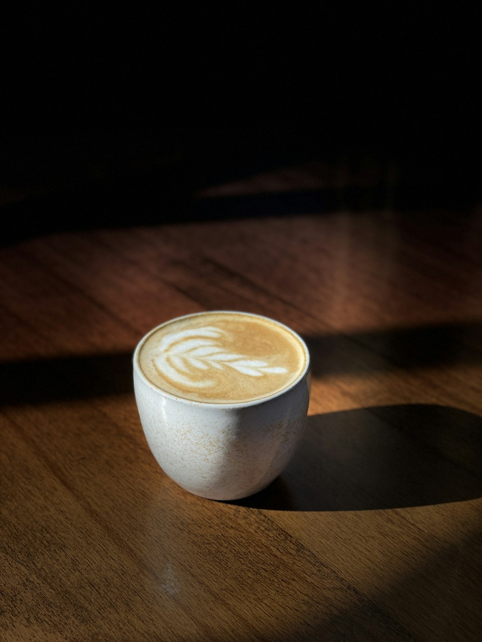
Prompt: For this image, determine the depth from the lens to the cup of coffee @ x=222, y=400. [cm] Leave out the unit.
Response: 49.9

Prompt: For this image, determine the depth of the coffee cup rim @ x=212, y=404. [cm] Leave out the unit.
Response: 49.2

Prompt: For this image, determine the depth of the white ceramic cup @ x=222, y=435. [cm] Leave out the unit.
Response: 49.6

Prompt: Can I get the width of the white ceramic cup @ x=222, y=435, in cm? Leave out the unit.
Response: 9.2

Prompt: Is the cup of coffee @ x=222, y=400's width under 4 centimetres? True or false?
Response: false

